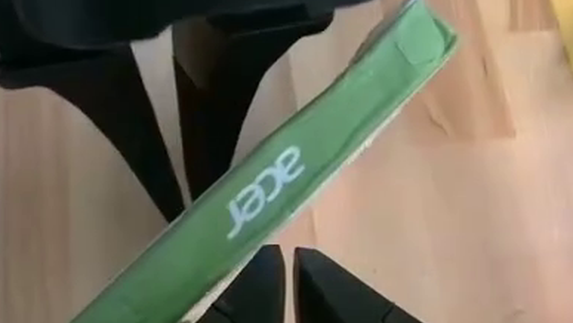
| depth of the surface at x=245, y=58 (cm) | 11.6 |
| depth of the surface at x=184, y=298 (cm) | 8.3 |
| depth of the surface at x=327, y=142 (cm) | 9.7 |
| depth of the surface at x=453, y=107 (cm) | 20.4 |
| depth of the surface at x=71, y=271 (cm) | 16.3 |
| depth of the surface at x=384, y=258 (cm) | 17.7 |
